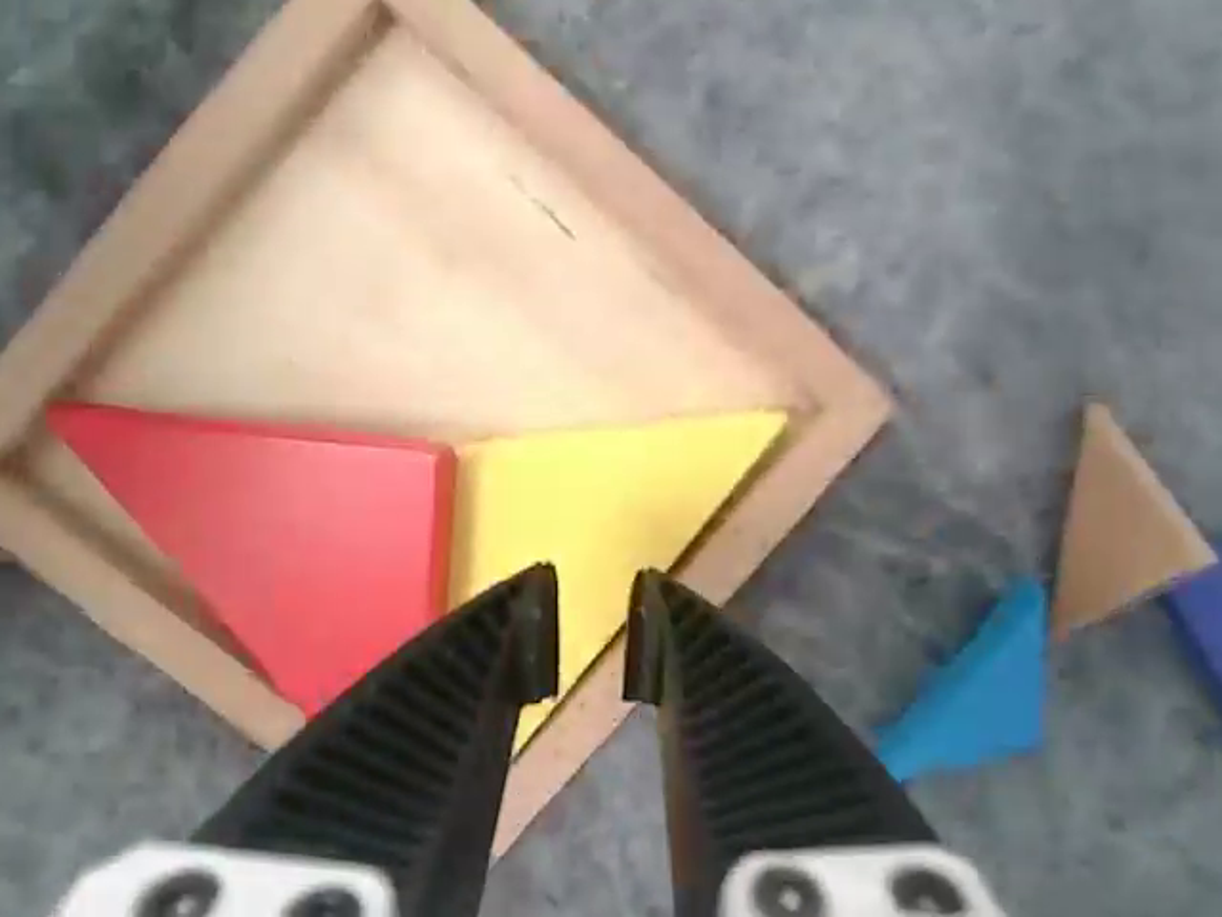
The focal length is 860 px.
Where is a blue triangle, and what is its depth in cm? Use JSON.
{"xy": [978, 711], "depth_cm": 16.5}
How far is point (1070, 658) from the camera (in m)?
0.177
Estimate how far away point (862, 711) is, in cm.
17.3
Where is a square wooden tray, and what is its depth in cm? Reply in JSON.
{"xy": [388, 237], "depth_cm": 15.1}
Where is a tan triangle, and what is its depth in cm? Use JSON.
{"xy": [1131, 539], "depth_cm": 16.1}
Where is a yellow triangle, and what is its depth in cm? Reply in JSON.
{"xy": [604, 505], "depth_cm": 15.5}
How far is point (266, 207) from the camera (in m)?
0.149
